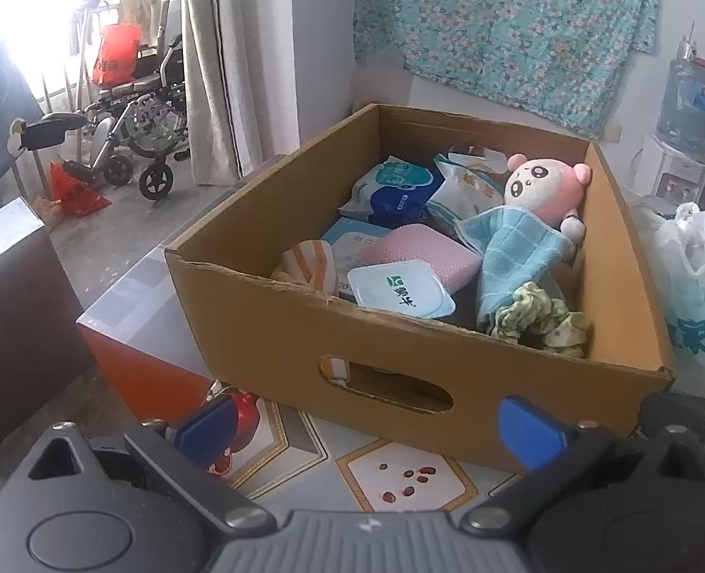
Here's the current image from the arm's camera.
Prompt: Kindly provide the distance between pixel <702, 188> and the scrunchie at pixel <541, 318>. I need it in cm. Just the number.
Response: 169.8

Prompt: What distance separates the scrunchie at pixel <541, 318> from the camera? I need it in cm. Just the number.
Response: 27.1

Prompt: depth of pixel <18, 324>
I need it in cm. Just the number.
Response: 75.7

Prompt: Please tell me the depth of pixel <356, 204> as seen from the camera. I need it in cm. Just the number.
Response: 44.1

